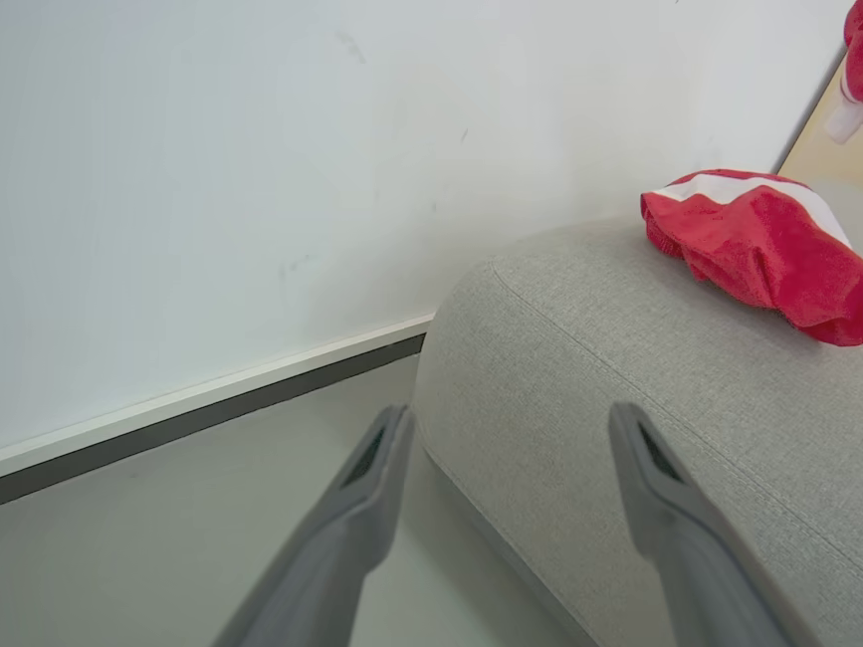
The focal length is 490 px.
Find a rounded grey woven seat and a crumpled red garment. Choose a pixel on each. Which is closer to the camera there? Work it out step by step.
Rounded grey woven seat: at (758, 477), depth ≈ 32.6 cm
Crumpled red garment: at (769, 258), depth ≈ 37.3 cm
Depths: 32.6 < 37.3
Closer to the camera: rounded grey woven seat
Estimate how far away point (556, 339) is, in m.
0.402
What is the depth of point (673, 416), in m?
0.355
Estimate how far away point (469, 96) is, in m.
0.595
